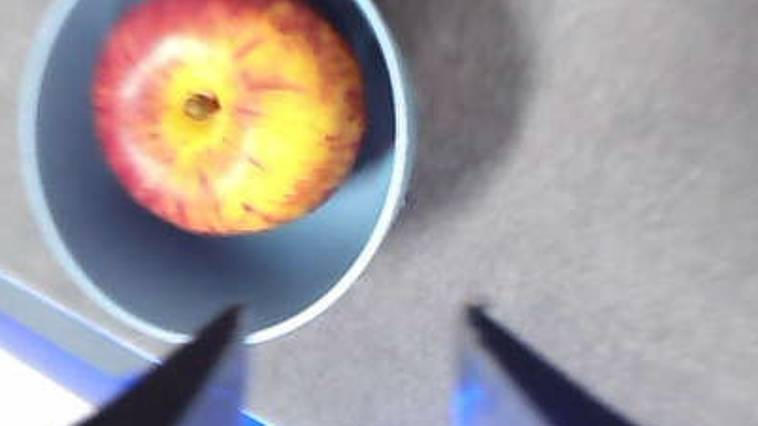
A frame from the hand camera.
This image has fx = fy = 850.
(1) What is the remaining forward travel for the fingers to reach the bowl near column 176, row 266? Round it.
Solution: Roughly 13 cm.
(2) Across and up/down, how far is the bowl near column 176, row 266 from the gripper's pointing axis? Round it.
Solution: Left by 6 cm, down by 6 cm.
